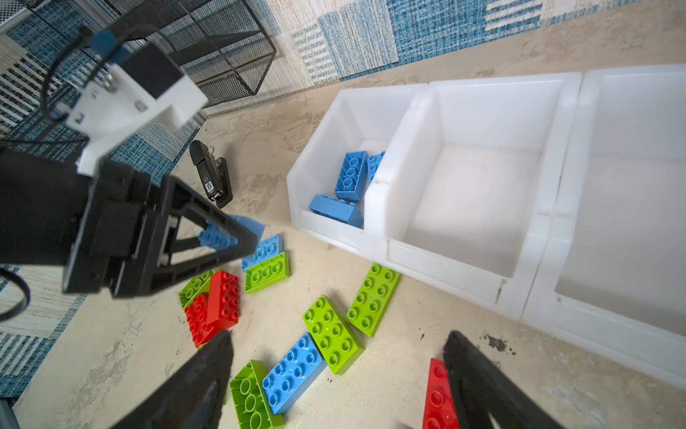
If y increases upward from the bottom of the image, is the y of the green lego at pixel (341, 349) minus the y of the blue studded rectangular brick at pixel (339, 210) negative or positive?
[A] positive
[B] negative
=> [B] negative
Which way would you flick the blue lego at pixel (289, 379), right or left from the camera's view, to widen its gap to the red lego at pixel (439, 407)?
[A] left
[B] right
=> [A] left
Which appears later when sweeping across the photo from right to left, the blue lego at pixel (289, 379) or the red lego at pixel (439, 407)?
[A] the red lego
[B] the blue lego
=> [B] the blue lego
